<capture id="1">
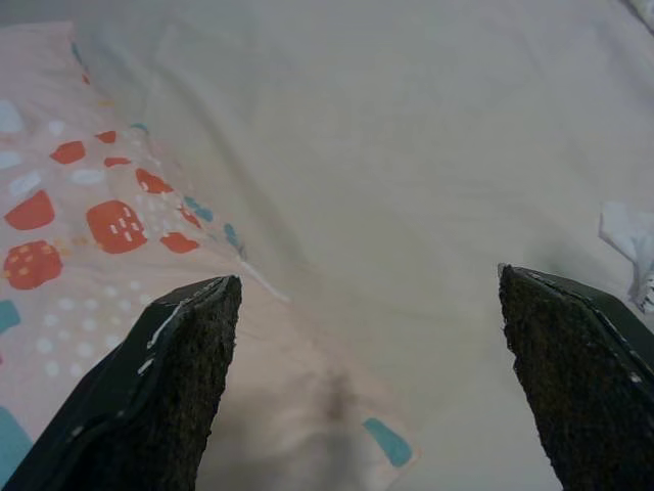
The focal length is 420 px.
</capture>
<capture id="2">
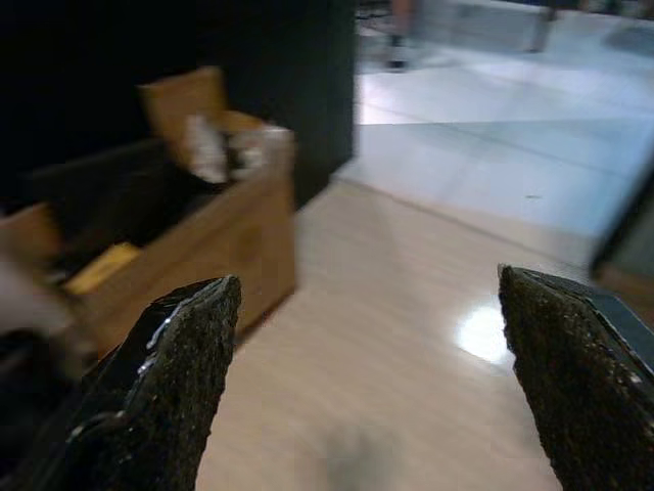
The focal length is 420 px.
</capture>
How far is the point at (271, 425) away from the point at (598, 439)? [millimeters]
800

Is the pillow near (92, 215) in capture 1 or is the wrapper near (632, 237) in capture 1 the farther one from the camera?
wrapper

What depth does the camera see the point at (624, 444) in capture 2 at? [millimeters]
60

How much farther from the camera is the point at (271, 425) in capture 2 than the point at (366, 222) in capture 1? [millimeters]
366

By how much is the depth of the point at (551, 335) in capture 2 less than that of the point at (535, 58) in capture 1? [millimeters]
482

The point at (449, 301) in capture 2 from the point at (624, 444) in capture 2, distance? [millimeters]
929

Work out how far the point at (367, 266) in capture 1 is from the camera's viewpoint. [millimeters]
392

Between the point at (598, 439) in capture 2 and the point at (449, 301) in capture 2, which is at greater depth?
point at (449, 301) in capture 2

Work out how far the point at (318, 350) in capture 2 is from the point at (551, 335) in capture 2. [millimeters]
825

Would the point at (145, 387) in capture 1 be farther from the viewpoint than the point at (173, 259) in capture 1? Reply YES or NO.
NO

